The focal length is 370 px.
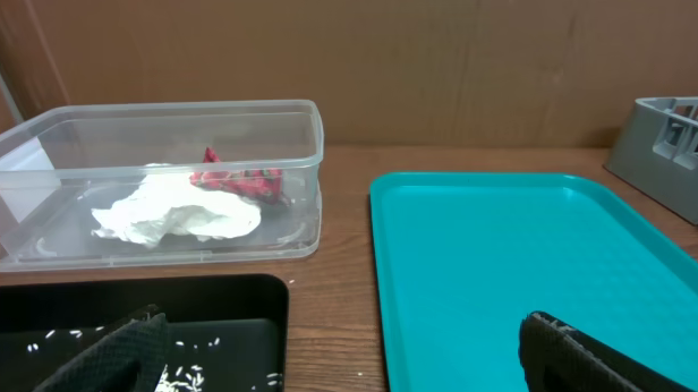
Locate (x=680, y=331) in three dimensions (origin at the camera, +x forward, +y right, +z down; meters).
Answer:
(0.300, 0.272, 0.111)

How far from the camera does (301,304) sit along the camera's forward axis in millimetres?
319

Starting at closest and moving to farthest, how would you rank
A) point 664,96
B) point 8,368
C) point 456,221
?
1. point 8,368
2. point 456,221
3. point 664,96

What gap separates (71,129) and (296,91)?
300mm

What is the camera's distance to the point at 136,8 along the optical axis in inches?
20.24

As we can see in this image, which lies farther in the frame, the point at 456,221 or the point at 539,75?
the point at 539,75

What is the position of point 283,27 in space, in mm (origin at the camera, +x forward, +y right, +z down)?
(526, -93, -241)

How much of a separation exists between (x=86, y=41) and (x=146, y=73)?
8.9 centimetres

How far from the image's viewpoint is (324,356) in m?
0.275

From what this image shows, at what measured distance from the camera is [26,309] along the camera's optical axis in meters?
0.277

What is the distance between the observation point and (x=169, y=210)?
0.346m

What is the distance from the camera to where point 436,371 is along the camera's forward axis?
10.40 inches

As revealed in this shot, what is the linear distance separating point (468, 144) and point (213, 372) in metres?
0.513

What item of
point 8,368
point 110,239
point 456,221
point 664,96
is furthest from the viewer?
point 664,96

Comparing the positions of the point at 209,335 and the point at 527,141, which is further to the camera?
the point at 527,141

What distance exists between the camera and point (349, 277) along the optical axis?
34.7 centimetres

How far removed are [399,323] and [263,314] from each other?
111 mm

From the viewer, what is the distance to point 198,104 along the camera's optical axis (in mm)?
456

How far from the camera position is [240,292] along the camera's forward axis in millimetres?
290

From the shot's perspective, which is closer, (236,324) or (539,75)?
(236,324)

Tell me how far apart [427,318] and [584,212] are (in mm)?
276

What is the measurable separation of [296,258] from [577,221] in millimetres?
329

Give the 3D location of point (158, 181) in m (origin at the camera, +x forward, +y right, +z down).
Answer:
(0.318, -0.166, -0.012)
